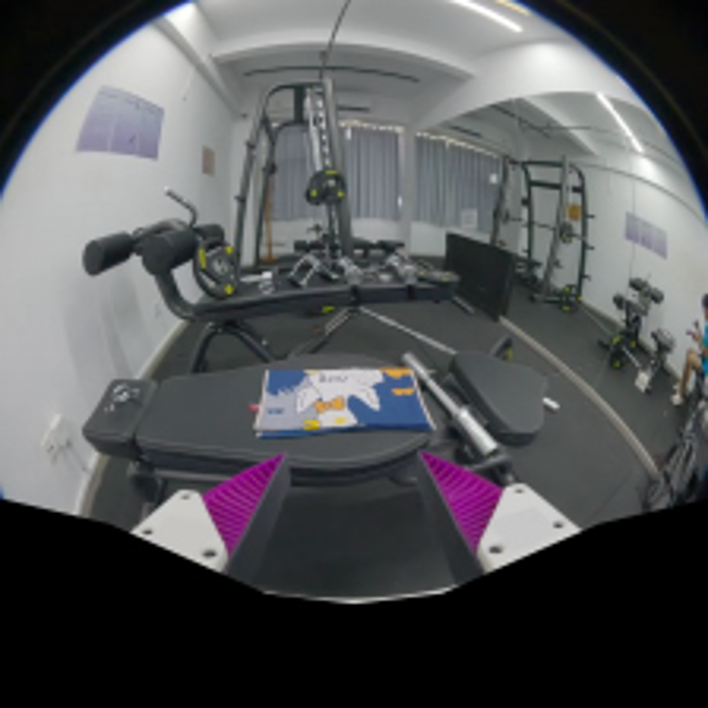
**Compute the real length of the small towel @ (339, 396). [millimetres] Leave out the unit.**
357

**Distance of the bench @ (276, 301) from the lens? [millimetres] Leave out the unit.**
1025

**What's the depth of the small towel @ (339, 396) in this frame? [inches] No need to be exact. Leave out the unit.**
24

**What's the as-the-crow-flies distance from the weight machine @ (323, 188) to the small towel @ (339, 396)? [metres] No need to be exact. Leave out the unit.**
2.03

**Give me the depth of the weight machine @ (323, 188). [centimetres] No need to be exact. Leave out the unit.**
200

